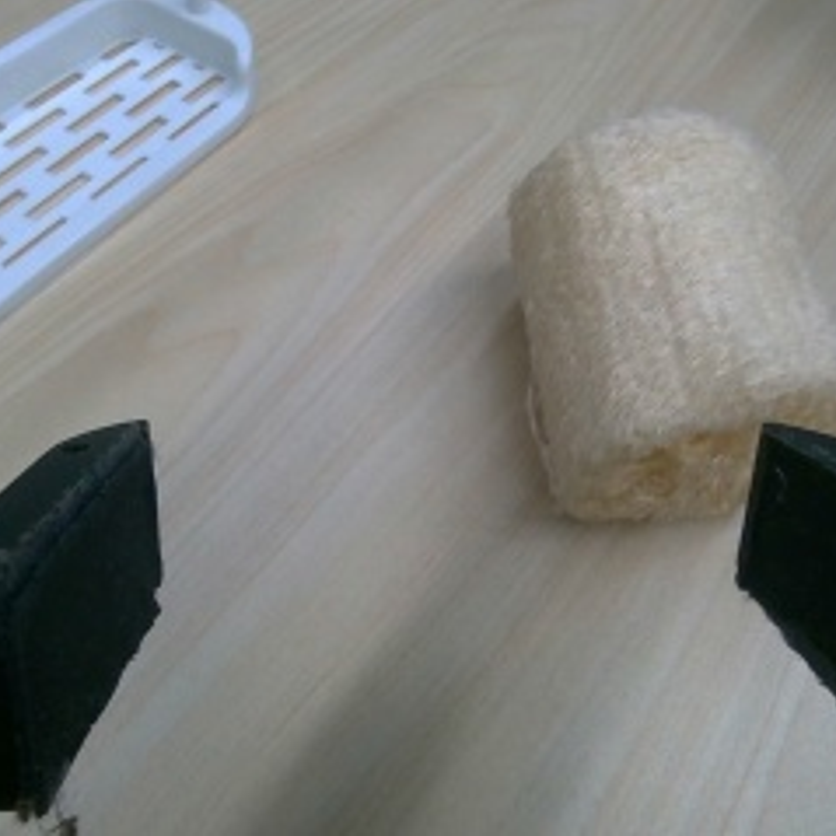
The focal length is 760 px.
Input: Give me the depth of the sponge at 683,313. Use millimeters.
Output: 137 mm
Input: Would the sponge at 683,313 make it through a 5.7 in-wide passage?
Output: Yes
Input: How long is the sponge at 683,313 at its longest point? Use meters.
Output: 0.086 m
